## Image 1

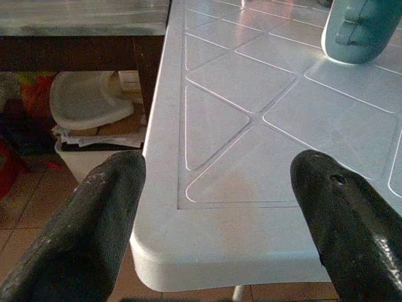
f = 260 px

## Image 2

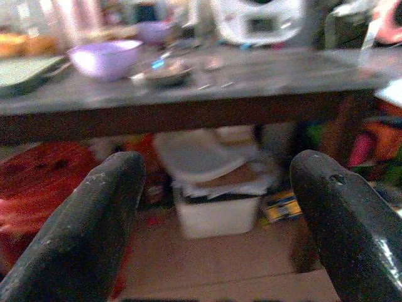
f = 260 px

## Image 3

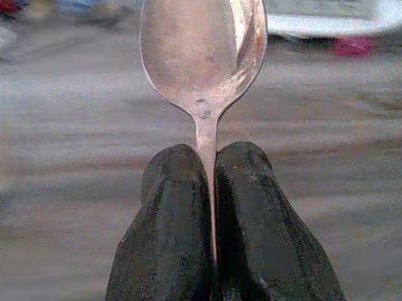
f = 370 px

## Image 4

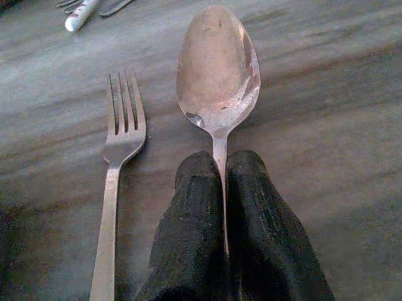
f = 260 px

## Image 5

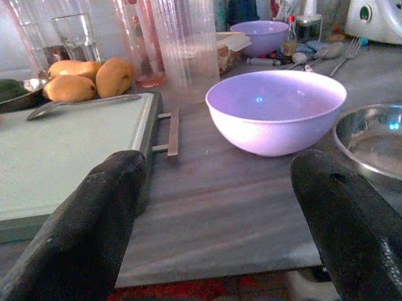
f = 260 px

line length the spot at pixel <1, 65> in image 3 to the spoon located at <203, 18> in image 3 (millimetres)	268
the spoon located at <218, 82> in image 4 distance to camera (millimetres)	124
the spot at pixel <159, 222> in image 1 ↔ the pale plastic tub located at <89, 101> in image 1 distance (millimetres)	954
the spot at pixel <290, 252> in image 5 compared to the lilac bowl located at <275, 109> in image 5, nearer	spot at pixel <290, 252> in image 5
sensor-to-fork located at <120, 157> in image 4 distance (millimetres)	119
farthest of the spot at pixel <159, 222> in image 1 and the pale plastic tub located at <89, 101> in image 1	pale plastic tub located at <89, 101> in image 1
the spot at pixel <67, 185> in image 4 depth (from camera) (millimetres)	119
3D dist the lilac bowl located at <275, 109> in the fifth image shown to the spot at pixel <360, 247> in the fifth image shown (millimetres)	261
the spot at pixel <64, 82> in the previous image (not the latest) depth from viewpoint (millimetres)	177
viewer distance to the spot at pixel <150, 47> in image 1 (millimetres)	452
